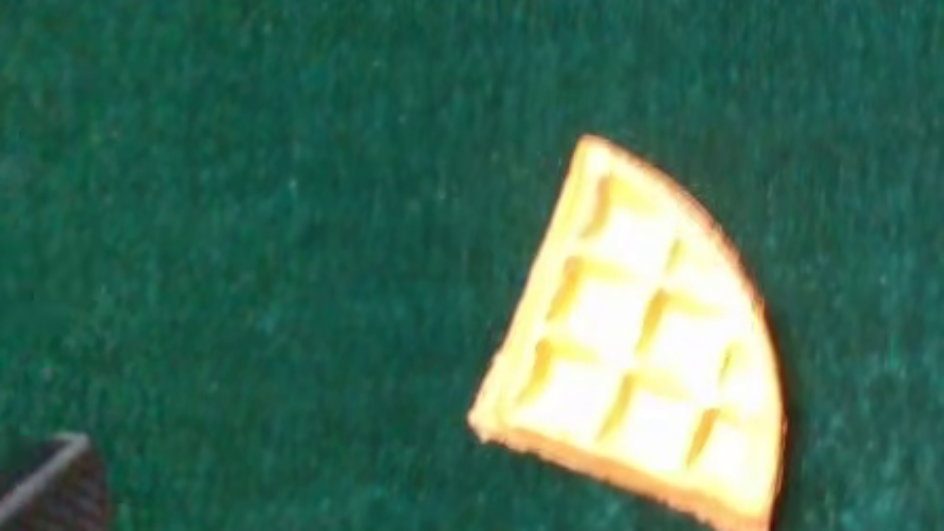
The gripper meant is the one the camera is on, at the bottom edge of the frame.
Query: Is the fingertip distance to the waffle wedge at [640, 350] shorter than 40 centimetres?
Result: Yes.
